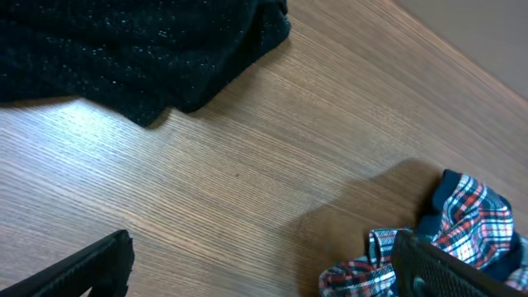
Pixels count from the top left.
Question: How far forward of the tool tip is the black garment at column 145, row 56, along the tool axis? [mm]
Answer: about 141 millimeters

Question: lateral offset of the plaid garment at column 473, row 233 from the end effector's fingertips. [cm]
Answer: 25.0 centimeters right

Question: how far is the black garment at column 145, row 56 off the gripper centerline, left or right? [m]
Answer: 0.090 meters left

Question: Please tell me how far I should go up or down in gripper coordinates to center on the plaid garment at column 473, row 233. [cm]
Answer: 15.7 centimeters down

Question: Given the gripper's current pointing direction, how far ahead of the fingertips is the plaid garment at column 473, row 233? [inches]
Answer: about 6.6 inches

